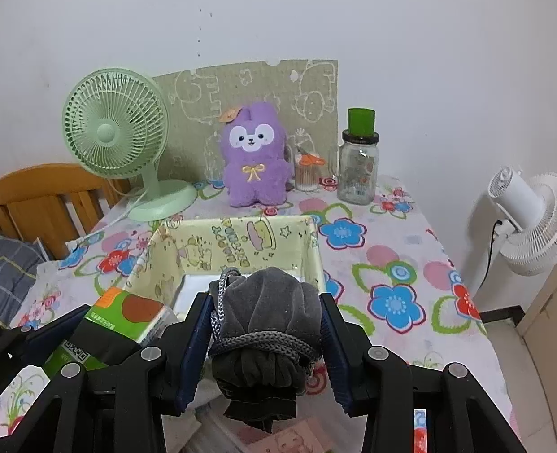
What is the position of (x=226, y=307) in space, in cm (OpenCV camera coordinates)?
(-2.1, 3.2, 10.6)

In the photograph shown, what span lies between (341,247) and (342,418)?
268 mm

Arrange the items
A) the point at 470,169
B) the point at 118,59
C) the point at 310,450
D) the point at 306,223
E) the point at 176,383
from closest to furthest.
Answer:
the point at 176,383 < the point at 310,450 < the point at 306,223 < the point at 118,59 < the point at 470,169

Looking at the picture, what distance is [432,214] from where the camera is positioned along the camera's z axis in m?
0.702

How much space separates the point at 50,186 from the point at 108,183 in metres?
0.271

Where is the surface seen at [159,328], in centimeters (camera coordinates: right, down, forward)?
(-5.7, 5.0, 11.9)

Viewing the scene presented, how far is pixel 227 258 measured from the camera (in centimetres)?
35.9

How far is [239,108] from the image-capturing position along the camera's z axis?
557mm

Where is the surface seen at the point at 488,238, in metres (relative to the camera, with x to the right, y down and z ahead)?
(0.708, 0.038, 0.733)

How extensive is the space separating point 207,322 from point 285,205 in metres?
0.459

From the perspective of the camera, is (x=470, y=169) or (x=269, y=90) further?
(x=470, y=169)

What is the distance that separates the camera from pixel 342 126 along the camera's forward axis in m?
0.595

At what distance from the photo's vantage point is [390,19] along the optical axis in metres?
0.443

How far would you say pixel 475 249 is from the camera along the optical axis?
0.761 meters

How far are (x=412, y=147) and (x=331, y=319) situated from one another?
25.18 inches

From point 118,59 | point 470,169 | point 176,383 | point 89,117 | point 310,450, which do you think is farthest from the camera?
point 470,169

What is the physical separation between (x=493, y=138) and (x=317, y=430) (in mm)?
788

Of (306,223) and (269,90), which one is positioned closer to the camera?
(306,223)

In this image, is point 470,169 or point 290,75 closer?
point 290,75

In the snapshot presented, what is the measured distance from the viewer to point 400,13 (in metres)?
0.431

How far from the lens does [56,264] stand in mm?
585

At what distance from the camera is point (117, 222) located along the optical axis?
0.541m

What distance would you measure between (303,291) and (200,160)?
612mm
